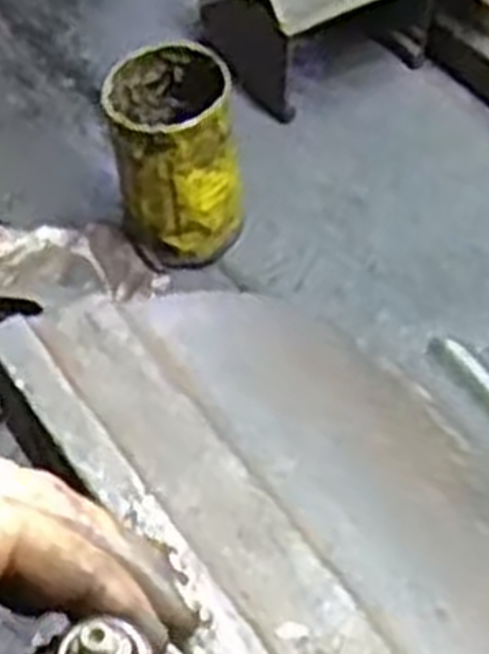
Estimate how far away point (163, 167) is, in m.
0.74
